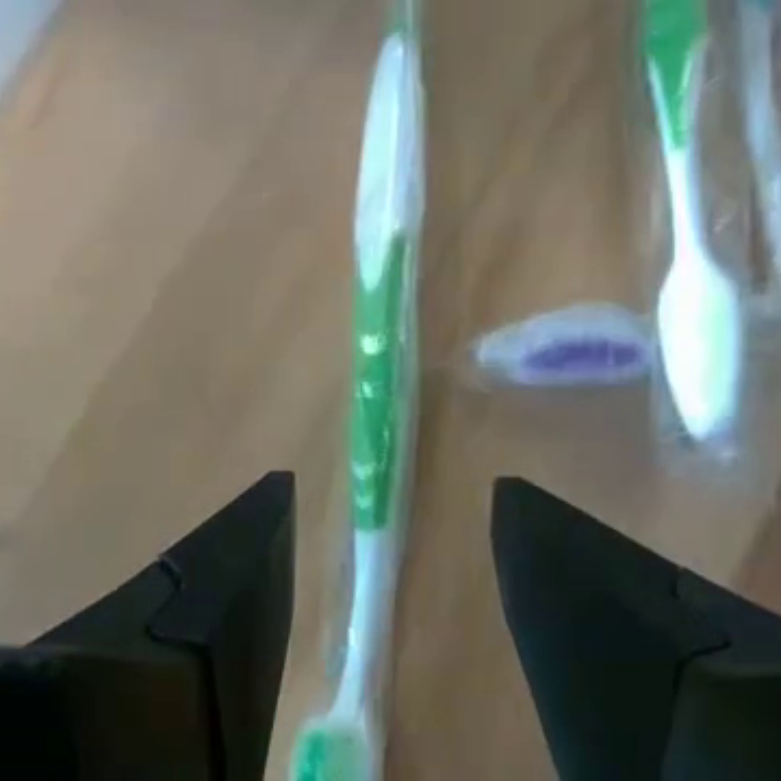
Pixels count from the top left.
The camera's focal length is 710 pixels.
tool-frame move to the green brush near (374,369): Left: 0.1 centimetres; up: 1.1 centimetres; forward: 4.0 centimetres
